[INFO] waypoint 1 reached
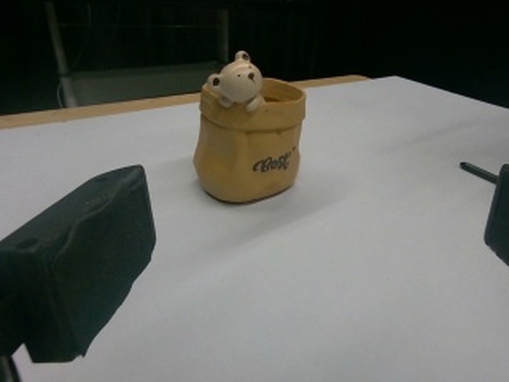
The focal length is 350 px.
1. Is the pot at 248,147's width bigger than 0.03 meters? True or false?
true
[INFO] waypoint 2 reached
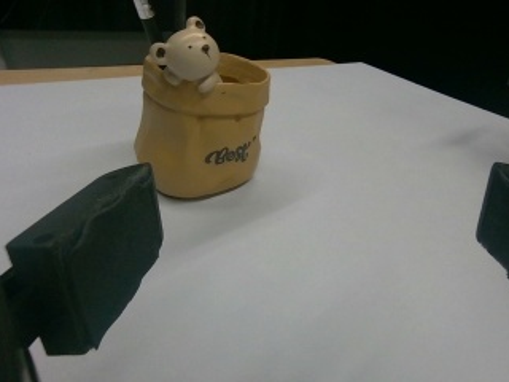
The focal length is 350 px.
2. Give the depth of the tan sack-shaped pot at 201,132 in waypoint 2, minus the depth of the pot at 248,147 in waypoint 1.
-0.039 meters
